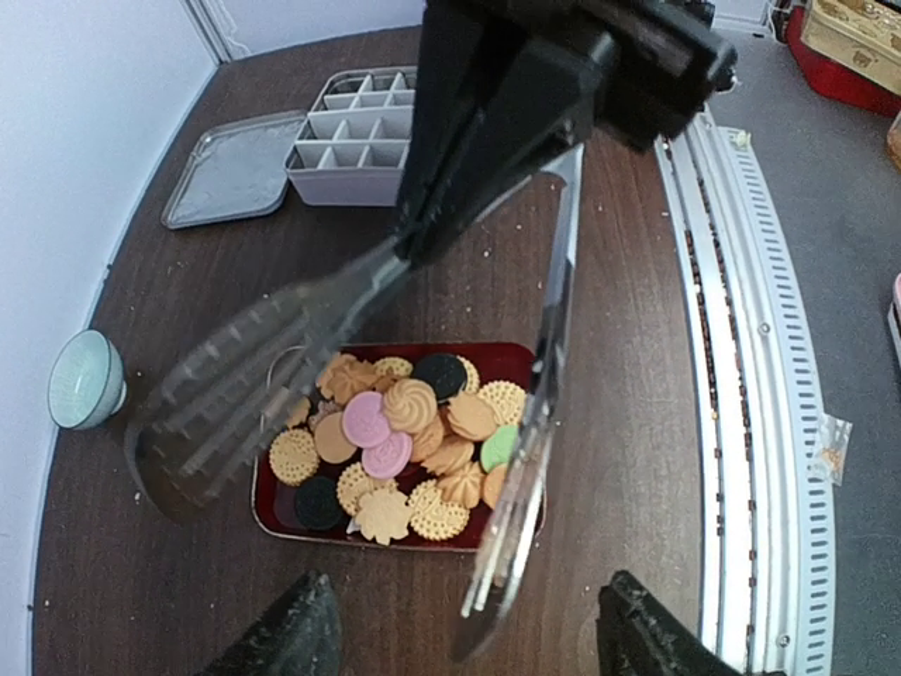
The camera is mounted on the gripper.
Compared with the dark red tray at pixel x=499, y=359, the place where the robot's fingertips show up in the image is lower.
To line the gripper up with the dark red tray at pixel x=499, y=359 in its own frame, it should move 2.6 centimetres to the right and 8.2 centimetres down.
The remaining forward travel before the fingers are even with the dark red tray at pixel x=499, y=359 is 29.5 centimetres.
